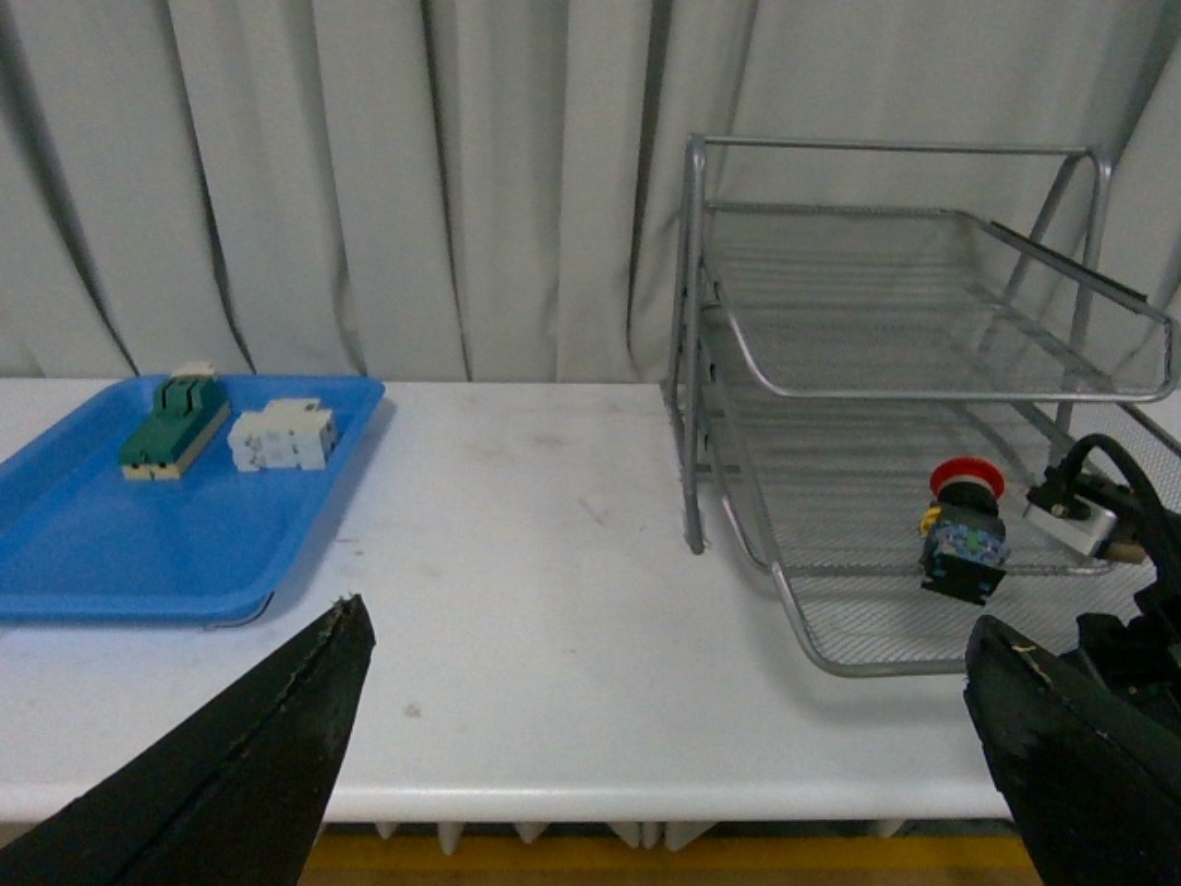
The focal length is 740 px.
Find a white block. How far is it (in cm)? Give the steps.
Pixel: (283, 438)
Endpoints: (229, 435), (336, 432)
Apparent span = √((336 - 229)² + (435 - 432)²) = 107 px
Physical span ≈ 8.3 cm
Distance from the camera = focal length · physical span / apparent span = 740 · 8.3 / 107 = 57.4 cm
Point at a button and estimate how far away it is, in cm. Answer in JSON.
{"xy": [964, 526], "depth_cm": 37.9}
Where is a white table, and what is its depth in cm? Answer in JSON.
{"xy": [537, 536], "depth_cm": 53.2}
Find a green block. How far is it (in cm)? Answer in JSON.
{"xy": [172, 421], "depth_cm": 62.9}
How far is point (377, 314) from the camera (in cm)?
67.6
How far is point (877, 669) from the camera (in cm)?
34.9
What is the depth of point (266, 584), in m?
0.446
